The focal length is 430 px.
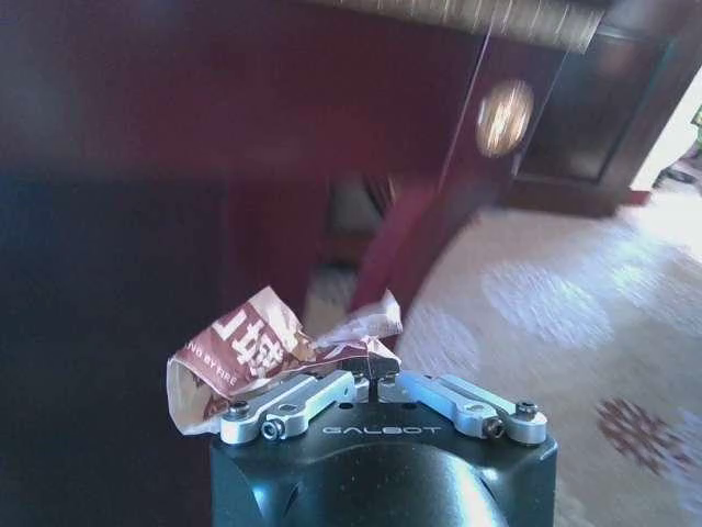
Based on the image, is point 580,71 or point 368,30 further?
point 580,71

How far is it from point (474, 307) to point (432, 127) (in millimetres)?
1121

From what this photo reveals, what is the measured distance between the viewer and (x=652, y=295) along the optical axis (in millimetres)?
1602

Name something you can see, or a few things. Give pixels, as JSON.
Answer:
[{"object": "crumpled red-and-white wrapper", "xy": [248, 354]}]

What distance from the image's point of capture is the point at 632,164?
199.6 centimetres

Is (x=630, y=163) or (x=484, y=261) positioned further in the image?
(x=630, y=163)

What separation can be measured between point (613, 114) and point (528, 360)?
1305mm

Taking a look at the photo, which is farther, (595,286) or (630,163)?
(630,163)

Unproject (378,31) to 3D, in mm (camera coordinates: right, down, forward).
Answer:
(19, -133, 243)

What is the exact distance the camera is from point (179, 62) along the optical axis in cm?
22.1

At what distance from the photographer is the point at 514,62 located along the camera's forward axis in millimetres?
284

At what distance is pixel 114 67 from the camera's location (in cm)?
21.4

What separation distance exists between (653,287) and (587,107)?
79.2 centimetres

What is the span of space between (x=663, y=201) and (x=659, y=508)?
222.5cm

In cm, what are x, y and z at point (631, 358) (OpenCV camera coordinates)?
(85.5, 27.7, 127.7)

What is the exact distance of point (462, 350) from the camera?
3.851ft

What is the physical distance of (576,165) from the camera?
6.424 feet

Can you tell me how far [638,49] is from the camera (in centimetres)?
170.6
